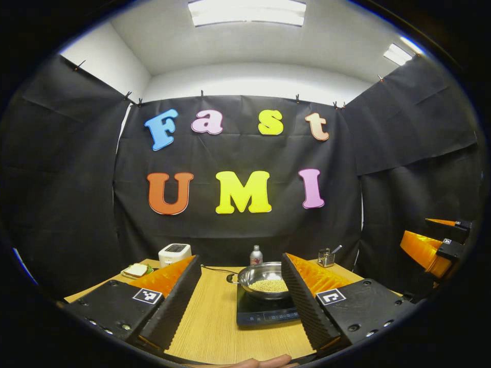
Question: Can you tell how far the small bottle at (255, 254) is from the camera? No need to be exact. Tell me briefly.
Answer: It's roughly 68 centimetres from the lens.

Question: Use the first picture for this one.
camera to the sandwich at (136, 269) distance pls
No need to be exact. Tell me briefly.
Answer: Depth: 54 centimetres.

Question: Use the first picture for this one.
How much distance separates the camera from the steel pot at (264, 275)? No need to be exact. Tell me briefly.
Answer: It's about 52 centimetres away.

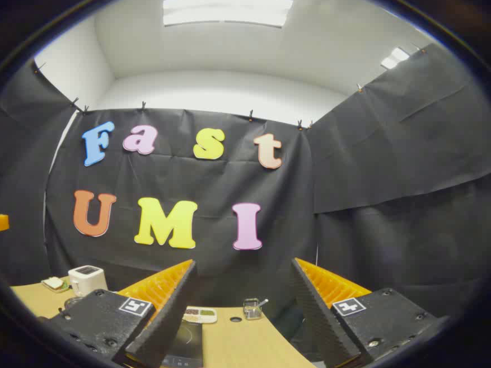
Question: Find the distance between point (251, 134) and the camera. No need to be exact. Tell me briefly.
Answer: That's 125 centimetres.

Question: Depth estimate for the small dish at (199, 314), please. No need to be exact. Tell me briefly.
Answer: Roughly 61 centimetres.

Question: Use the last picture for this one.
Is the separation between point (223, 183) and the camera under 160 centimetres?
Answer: yep

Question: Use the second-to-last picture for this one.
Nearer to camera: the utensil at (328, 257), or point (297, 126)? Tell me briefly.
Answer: Should be the utensil at (328, 257).

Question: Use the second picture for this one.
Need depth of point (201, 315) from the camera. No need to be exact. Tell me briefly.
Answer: Estimated at 60 centimetres.

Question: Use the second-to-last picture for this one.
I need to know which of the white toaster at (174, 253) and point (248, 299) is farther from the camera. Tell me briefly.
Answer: the white toaster at (174, 253)

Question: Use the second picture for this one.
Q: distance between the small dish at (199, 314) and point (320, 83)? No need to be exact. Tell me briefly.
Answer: I get 316 centimetres.

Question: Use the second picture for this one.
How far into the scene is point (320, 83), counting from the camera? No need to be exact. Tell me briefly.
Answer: About 212 centimetres from the camera.

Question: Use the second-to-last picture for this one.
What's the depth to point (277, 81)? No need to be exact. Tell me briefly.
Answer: 150 centimetres from the camera.

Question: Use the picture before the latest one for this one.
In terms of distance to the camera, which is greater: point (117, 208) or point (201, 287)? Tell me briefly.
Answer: Point (117, 208) is deeper.

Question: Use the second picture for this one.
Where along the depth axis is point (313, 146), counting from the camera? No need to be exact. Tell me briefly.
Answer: Around 121 centimetres.

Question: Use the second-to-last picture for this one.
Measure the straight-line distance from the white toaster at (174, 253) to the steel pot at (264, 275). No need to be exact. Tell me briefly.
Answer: 41 centimetres or so.

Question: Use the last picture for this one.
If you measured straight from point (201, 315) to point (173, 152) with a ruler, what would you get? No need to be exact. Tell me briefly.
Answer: Approximately 106 centimetres.

